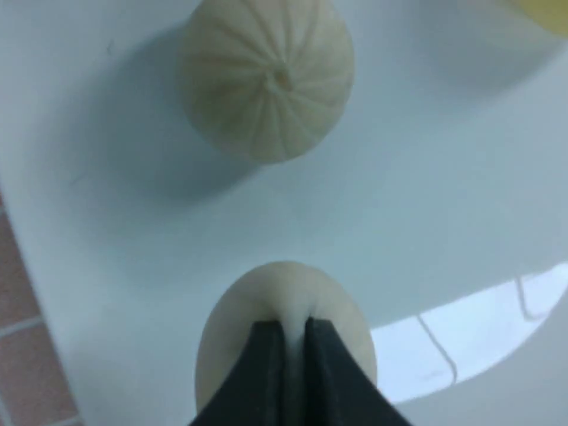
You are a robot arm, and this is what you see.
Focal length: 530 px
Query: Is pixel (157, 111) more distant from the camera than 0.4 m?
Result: Nope.
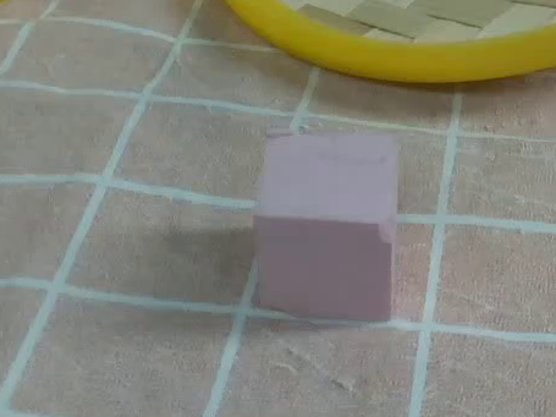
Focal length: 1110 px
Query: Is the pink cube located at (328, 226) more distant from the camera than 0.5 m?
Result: Nope.
